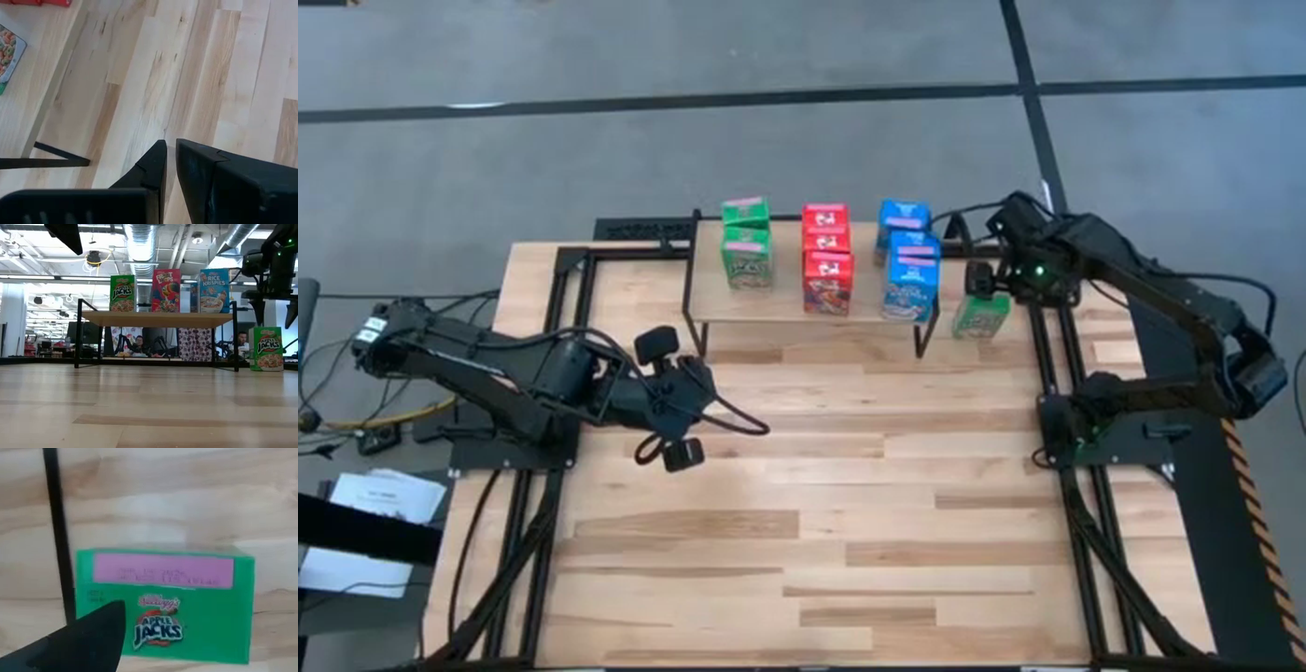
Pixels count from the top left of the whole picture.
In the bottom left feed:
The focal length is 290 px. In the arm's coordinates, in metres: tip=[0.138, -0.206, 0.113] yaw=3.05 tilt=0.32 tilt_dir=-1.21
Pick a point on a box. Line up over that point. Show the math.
Box: pixel (171, 607)
Spot straight below the gripper: (219, 610)
Offset right in the image ≈ -0.019 m
Offset up in the image ≈ 0.001 m
Image right, in the arm's axes = (cos(yaw), sin(yaw)) = (cos(3.05), sin(3.05)) = (-0.996, 0.091)
Image up, in the arm's axes = (-sin(yaw), cos(yaw)) = (-0.091, -0.996)
Move = offset right × image right + offset up × image up = -0.019 × (-0.996, 0.091) + 0.001 × (-0.091, -0.996) = (0.019, -0.003) m
Goal = tip + move = (0.138, -0.206) + (0.019, -0.003) = (0.157, -0.209) m
Distance to move = √(0.019² + (-0.003)²) = 0.019 m
Lined up to begin with (within 0.02 m)? 0.019 < 0.02, so yes
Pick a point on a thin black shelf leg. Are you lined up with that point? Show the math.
Thin black shelf leg: pixel (51, 492)
Spot straight below the gripper: (219, 610)
Offset right in the image ≈ -0.146 m
Offset up in the image ≈ 0.069 m
Image right, in the arm's axes = (cos(yaw), sin(yaw)) = (cos(3.05), sin(3.05)) = (-0.996, 0.091)
Image up, in the arm's axes = (-sin(yaw), cos(yaw)) = (-0.091, -0.996)
Move = offset right × image right + offset up × image up = -0.146 × (-0.996, 0.091) + 0.069 × (-0.091, -0.996) = (0.139, -0.082) m
Goal = tip + move = (0.138, -0.206) + (0.139, -0.082) = (0.277, -0.288) m
Distance to move = √(0.139² + (-0.082)²) = 0.161 m
Lined up (within 0.02 m)? 0.161 ≥ 0.02, so no
